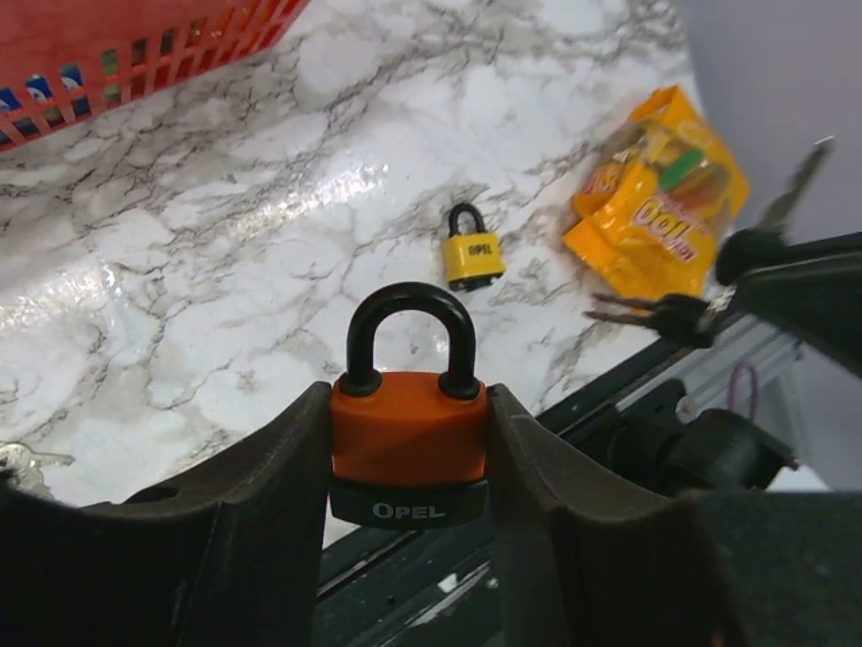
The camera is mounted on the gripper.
**Question:** Nudge the key near (675, 316) a little leftward in the picture: are the orange padlock near (408, 444) and the key near (675, 316) then further apart or closer together?
**Answer:** closer together

**Question:** To bring the key near (675, 316) into the middle of the view after focusing on the black shackle near (399, 297), should I tell the operator to pan right or left?
**Answer:** right

**Question:** Suppose a depth sensor read the black shackle near (399, 297) as exactly as far away as the yellow padlock near (472, 255), and the reading for the yellow padlock near (472, 255) was accurate. Was the reading for the black shackle near (399, 297) too low or too high?
**Answer:** too high

**Question:** If a scanner read this picture from top to bottom, which of the key near (675, 316) or the orange padlock near (408, 444) would get scanned first?
**Answer:** the key

